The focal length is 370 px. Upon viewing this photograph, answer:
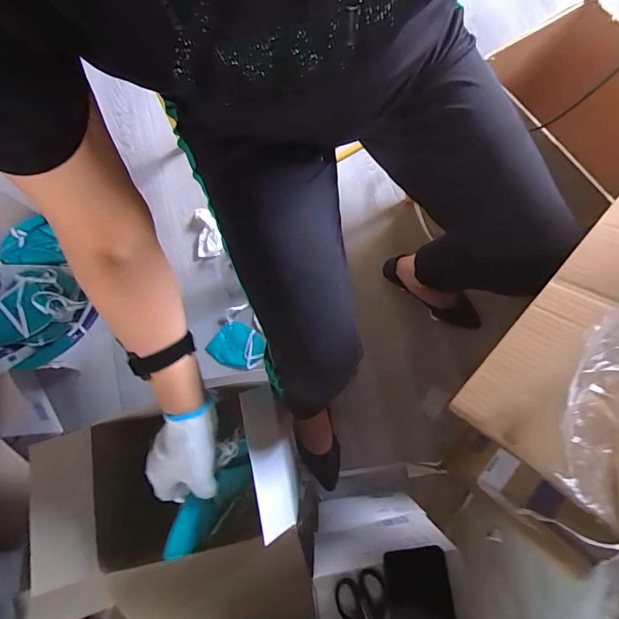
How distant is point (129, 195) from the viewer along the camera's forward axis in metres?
0.333

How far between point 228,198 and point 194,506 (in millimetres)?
391

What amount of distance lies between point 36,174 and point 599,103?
0.981m

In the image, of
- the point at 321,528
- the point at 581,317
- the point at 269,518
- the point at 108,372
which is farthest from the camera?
the point at 108,372

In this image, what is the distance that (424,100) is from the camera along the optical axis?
471 mm

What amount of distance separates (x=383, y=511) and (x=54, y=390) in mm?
792

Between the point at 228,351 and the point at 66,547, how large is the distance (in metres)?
0.509

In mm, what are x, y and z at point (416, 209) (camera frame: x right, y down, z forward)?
(286, -267, 1001)

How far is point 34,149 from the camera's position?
246 millimetres

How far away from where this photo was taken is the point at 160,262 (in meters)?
0.401

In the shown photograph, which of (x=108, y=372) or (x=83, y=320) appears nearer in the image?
(x=83, y=320)

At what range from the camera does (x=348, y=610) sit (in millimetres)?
466

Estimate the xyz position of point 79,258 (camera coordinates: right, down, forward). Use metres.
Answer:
(-0.214, -0.047, 0.347)

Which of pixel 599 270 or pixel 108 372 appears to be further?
pixel 108 372

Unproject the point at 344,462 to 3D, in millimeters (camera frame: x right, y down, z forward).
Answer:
(81, 349, 852)

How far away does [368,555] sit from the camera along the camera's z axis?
0.489 m

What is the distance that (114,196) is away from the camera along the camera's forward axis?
306 millimetres

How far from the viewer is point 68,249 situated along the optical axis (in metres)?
0.342

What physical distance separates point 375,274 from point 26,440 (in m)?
0.860

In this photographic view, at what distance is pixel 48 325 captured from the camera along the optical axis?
0.759m

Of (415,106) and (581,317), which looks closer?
(581,317)

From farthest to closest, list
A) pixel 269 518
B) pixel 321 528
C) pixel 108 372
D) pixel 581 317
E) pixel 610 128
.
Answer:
pixel 108 372 > pixel 610 128 > pixel 321 528 > pixel 269 518 > pixel 581 317

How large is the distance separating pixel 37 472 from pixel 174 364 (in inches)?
9.32
